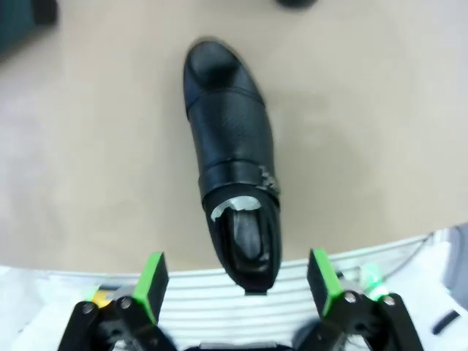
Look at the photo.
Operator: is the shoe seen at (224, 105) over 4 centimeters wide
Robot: yes
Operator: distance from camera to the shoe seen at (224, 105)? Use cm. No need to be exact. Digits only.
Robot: 25
